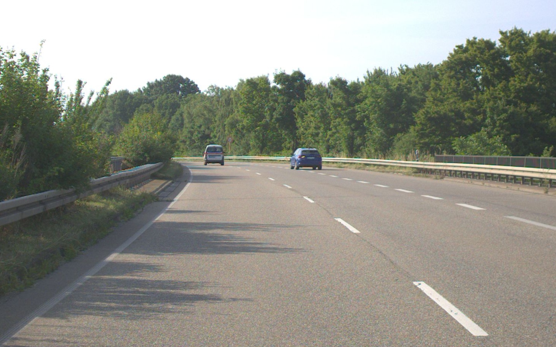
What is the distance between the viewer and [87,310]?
39.1ft

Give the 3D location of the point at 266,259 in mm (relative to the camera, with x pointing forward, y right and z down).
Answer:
(17309, -146, 1135)

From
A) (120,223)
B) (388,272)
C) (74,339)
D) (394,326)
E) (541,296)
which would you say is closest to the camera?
(74,339)

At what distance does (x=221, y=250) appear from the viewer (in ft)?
61.9

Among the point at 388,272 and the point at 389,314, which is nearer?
the point at 389,314

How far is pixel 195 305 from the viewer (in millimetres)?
12384

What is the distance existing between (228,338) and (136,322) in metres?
1.15

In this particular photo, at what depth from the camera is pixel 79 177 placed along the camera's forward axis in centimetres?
2128

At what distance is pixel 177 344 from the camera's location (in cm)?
1000

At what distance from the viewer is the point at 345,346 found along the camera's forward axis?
32.5 ft

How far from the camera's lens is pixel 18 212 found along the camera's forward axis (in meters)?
16.8

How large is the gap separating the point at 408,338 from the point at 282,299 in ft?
9.00

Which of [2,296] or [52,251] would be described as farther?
[52,251]

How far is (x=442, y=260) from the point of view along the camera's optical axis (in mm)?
17268

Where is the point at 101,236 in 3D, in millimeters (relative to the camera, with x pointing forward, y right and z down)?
(20064, -2707, 969)

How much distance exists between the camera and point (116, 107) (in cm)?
2573

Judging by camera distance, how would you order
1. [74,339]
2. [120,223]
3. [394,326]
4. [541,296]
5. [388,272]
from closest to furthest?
[74,339], [394,326], [541,296], [388,272], [120,223]

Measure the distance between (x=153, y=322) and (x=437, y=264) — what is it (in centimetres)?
612

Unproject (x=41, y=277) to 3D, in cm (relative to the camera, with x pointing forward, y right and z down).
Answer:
(1444, -261, 114)

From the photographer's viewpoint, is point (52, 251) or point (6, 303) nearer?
point (6, 303)

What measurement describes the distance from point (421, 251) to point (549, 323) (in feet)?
24.2

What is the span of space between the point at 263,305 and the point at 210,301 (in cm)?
59

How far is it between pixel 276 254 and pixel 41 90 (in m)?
4.90
